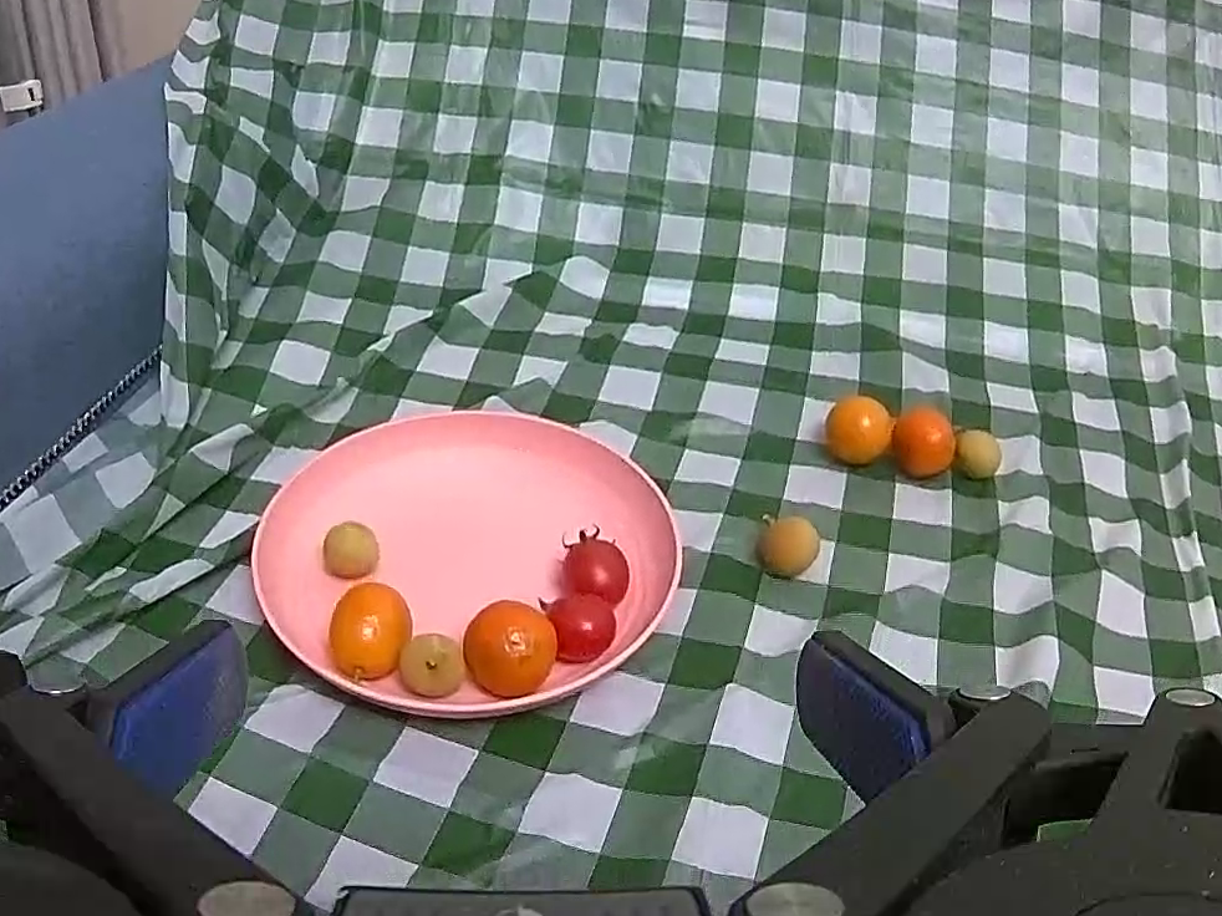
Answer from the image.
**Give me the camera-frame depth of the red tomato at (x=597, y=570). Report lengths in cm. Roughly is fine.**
41 cm

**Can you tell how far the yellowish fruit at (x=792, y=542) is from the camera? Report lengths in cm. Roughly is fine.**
43 cm

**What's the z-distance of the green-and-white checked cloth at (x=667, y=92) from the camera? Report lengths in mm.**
675 mm

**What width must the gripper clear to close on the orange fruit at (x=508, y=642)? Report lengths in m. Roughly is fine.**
0.04 m

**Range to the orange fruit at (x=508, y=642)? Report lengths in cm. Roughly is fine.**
36 cm

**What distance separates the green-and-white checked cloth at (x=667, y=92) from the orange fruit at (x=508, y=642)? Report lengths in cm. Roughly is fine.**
47 cm

